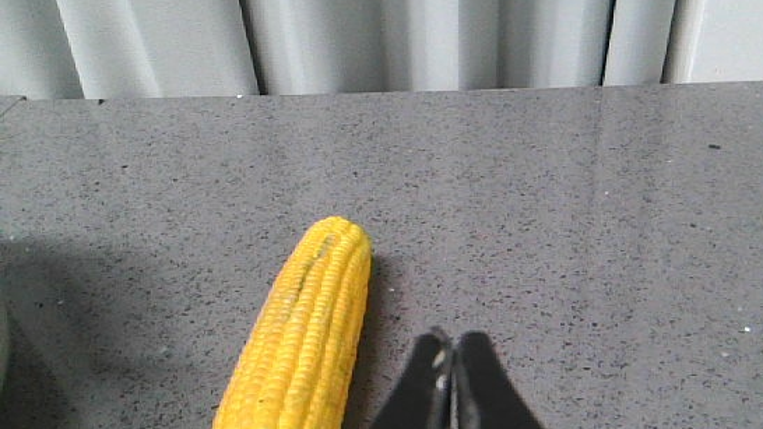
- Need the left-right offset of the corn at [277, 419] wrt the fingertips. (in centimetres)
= left 6.5
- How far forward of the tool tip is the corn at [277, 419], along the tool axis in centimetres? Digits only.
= 11.7
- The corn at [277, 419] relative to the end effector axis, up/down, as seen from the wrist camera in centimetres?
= down 10.0
